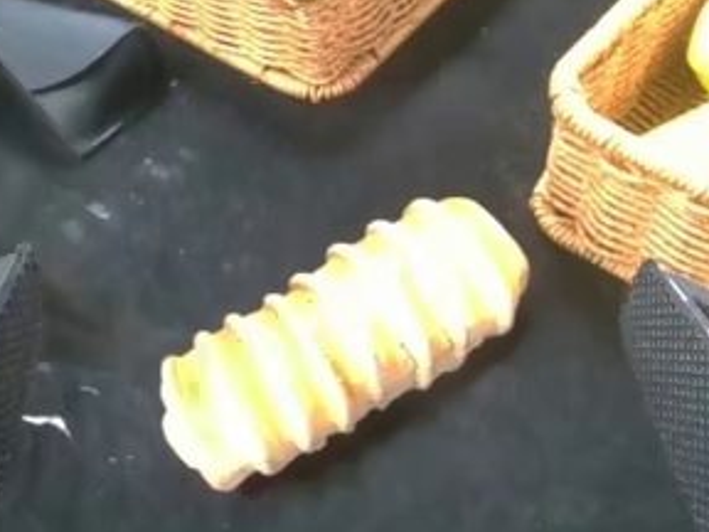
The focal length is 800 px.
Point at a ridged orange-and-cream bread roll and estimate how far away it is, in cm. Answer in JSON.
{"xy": [380, 321], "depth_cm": 28.5}
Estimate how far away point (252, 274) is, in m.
0.34
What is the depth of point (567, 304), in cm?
31.1
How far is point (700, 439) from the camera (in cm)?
10.0
